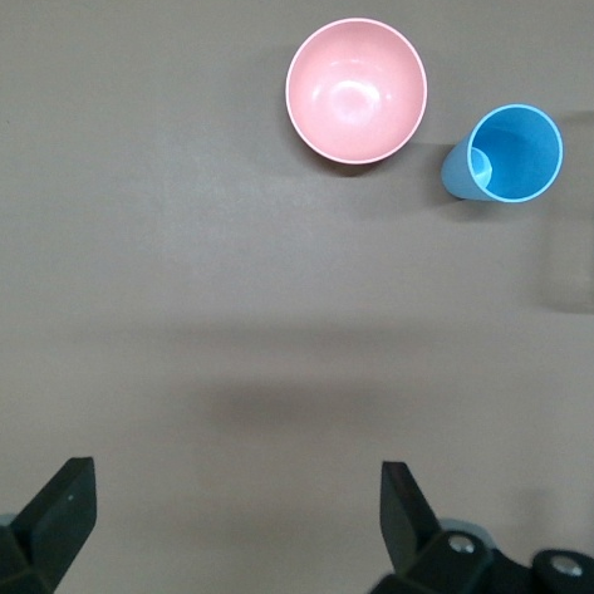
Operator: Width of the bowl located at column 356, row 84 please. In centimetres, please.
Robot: 13.4 centimetres.
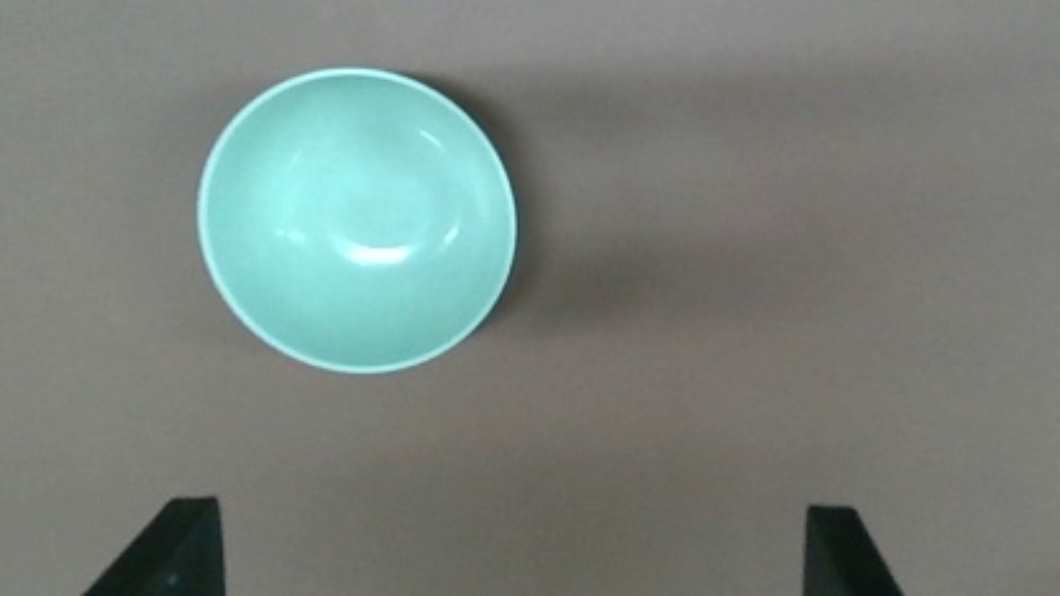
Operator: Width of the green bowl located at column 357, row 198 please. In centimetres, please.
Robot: 13.7 centimetres.
